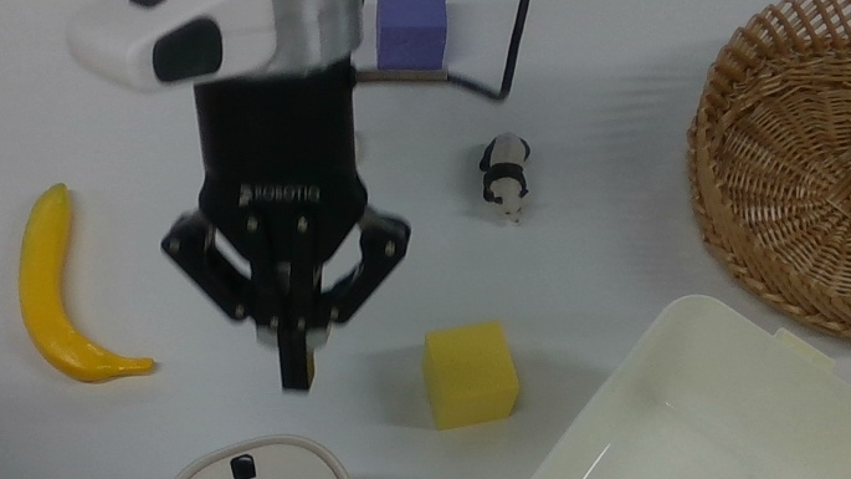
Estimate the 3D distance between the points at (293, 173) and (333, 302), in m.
0.083
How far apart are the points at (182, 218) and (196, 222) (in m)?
0.018
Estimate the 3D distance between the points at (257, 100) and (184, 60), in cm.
4.4
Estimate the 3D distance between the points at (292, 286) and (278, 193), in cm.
4.8
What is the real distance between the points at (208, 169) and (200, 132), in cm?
1.8
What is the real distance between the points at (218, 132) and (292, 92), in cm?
4.0
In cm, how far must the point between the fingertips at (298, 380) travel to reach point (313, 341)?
3.2
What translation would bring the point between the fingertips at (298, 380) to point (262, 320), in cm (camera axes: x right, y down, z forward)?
-1.6, -3.2, -3.1
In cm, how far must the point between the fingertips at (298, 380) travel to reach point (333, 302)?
6.2
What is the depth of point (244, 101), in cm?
48.8
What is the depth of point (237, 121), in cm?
49.5
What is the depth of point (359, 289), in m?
0.557
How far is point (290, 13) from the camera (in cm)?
46.3
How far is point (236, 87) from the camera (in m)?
0.497
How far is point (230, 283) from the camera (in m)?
0.571
